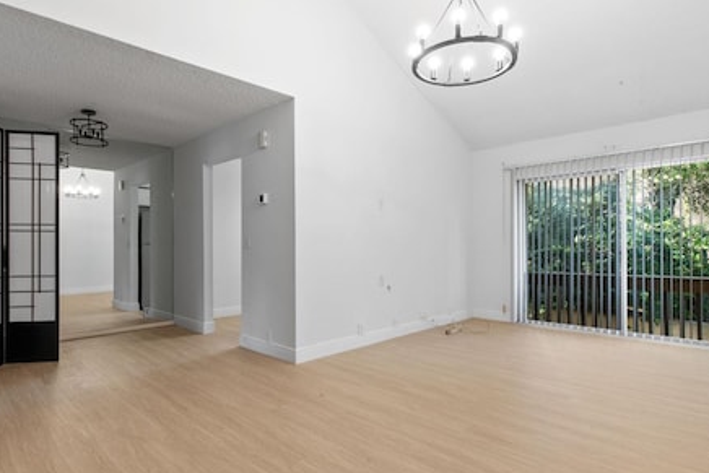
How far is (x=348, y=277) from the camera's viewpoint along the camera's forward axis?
202 inches

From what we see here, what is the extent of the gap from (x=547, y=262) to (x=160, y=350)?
5620 mm

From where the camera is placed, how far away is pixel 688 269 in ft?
18.4

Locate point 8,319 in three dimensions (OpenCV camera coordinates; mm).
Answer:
(-3750, 900, 4502)

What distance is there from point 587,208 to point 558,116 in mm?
1398

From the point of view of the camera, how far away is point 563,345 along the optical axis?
537 centimetres

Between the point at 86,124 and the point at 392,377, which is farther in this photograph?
the point at 86,124

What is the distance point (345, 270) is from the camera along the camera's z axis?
5080mm

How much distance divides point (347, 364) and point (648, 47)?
185 inches

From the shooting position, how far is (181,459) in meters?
2.46

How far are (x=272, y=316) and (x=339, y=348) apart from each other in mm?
861

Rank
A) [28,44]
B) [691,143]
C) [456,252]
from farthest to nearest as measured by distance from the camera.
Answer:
[456,252], [691,143], [28,44]

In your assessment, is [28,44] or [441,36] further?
[441,36]

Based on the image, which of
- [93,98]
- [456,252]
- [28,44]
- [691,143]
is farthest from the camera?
[456,252]

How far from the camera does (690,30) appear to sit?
442 centimetres

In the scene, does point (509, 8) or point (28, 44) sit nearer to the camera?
point (28, 44)

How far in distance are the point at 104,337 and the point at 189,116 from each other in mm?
3228

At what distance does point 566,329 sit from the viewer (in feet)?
20.8

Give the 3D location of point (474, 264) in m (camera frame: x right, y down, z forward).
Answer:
(2.03, 0.48, 7.33)

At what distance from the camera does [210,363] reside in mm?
4462

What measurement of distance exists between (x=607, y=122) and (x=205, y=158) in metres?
5.51

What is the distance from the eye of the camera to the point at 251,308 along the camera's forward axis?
505 centimetres

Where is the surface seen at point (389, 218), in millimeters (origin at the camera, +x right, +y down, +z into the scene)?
(459, -237, 5737)
